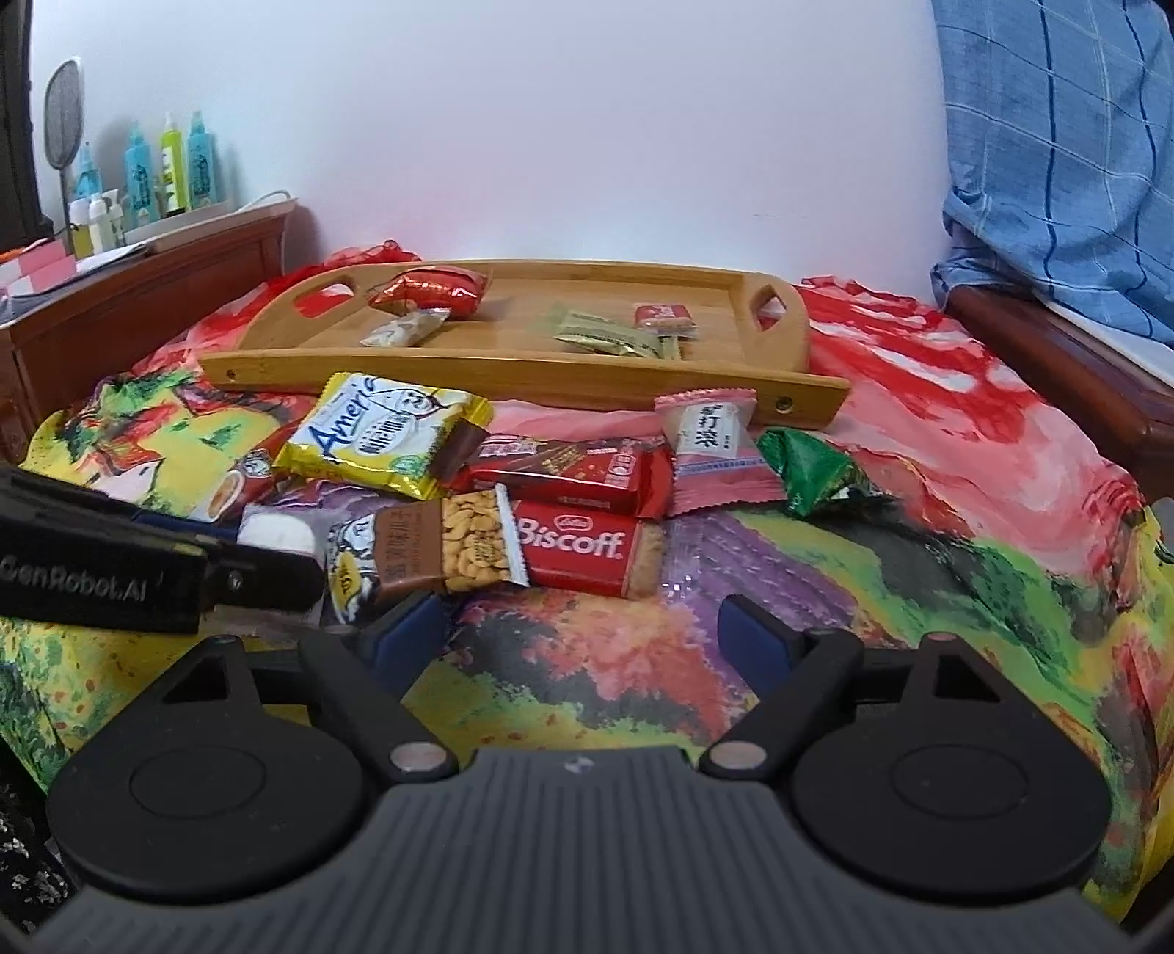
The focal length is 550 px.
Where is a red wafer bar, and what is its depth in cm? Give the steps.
Pixel: (621, 475)
Edges: (469, 459), (671, 482)
Size in pixels = √((671 - 469)² + (482 - 459)²) = 203 px
True size ≈ 7.9 cm
Distance = focal length · true size / size in pixels = 550 · 7.9 / 203 = 21.4 cm
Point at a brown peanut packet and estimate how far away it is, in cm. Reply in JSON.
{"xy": [458, 544], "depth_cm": 17.4}
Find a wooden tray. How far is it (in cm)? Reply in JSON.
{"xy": [495, 356], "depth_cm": 25.9}
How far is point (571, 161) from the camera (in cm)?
64.5
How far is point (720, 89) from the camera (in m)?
0.555
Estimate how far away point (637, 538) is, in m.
0.186
